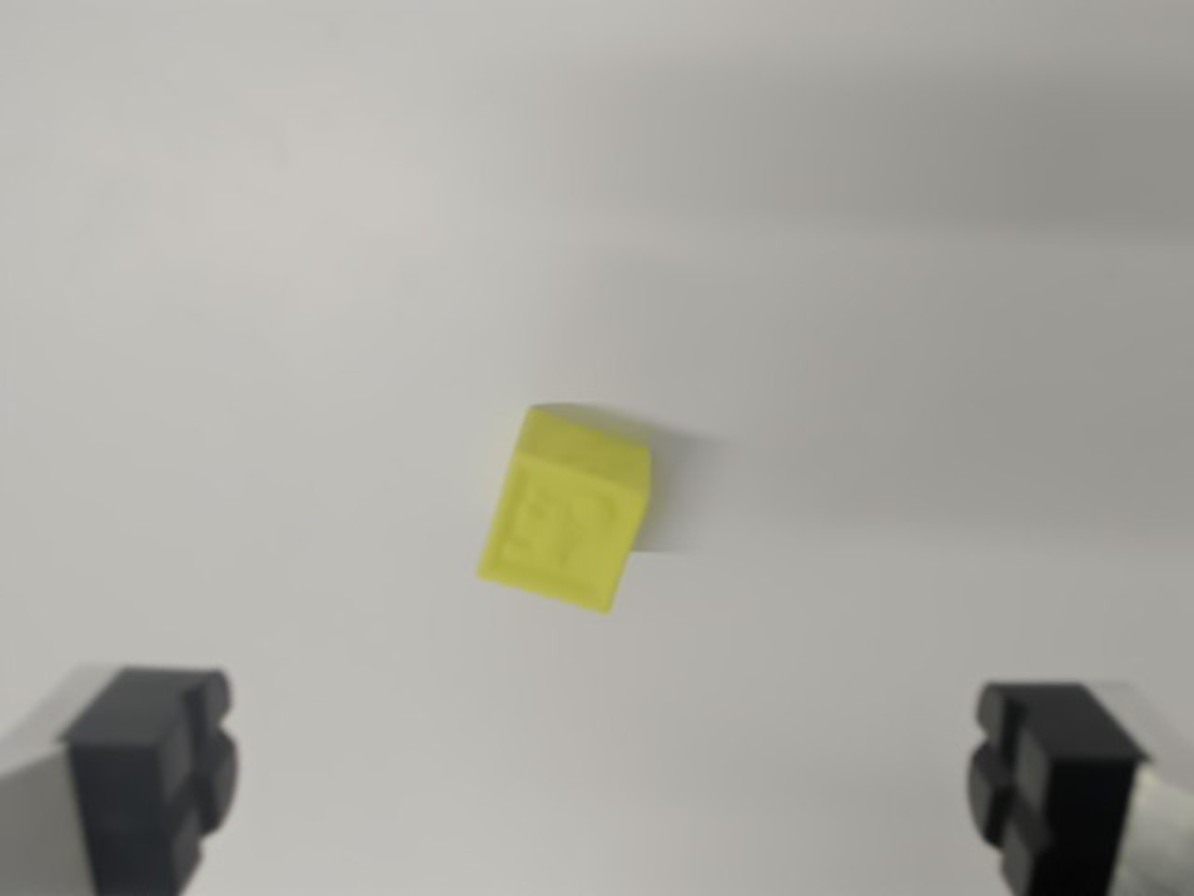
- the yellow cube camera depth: 35 cm.
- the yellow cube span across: 5 cm.
